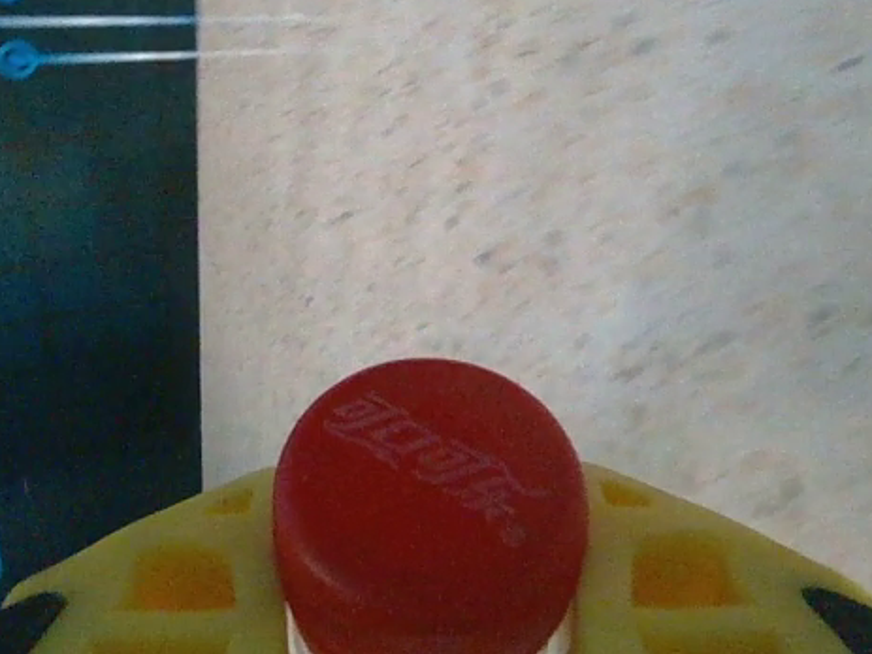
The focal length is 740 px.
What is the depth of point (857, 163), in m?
0.101
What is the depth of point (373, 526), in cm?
7.1
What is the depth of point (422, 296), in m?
0.215
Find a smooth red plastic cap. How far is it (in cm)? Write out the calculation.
Location: (430, 500)
Edge pixels: (274, 521), (586, 521)
Size in pixels = 586 - 274 = 312 px
Real size ~ 3.1 cm
Depth = focal length * real size / size in pixels = 740 * 3.1 / 312 = 7.4 cm
